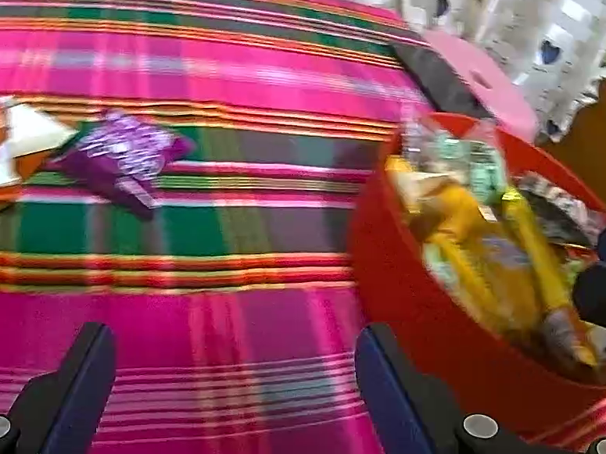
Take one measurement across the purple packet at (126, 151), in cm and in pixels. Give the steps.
Physical span ~ 4.7 cm
Endpoints: (101, 195), (144, 121)
Span in pixels = sqrt((144 - 101)**2 + (195 - 121)**2) = 86 px
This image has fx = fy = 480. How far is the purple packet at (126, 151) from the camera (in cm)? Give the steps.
Distance = focal length * physical span / span in pixels = 480 * 4.7 / 86 = 26.2 cm
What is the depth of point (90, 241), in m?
0.24
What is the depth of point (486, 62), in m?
0.75
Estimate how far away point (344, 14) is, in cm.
59.1
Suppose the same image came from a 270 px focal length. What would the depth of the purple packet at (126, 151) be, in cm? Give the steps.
Distance = focal length * physical span / span in pixels = 270 * 4.7 / 86 = 14.8 cm
